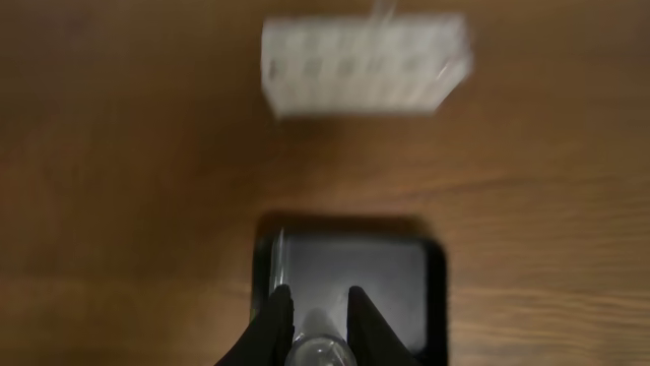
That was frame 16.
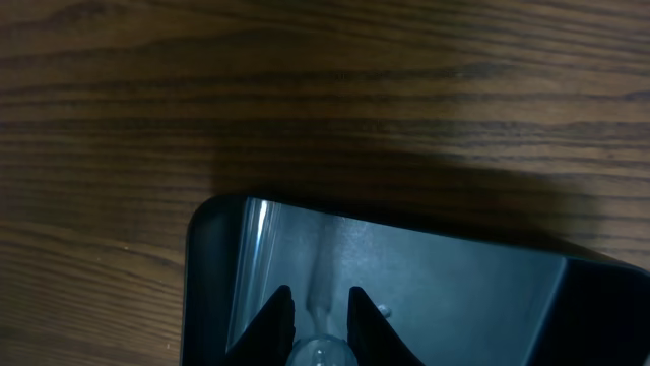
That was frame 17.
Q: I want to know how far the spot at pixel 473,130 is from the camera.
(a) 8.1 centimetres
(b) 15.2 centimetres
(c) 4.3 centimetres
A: b
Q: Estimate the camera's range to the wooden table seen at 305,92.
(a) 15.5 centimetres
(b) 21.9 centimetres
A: a
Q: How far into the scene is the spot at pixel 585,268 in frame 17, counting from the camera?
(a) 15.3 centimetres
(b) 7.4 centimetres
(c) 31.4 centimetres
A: a
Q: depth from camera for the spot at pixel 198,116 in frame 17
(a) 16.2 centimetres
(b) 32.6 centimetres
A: a
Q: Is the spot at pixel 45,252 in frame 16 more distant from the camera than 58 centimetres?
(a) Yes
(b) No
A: b
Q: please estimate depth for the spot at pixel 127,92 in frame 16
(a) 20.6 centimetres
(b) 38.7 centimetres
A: b
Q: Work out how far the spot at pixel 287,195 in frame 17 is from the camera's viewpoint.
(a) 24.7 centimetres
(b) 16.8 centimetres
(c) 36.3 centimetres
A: b
